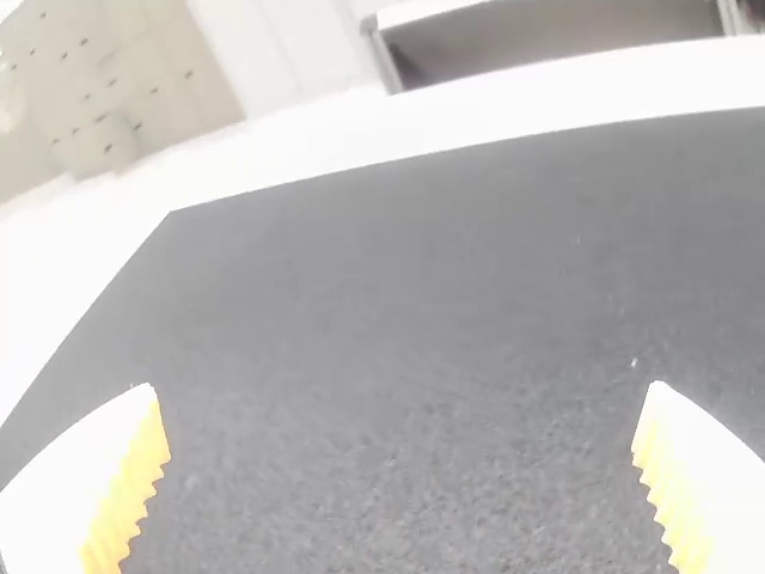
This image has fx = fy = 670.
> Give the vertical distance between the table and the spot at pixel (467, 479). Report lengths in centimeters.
Its height is 0.0 cm.
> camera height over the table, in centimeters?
The camera is at 32.5 cm.
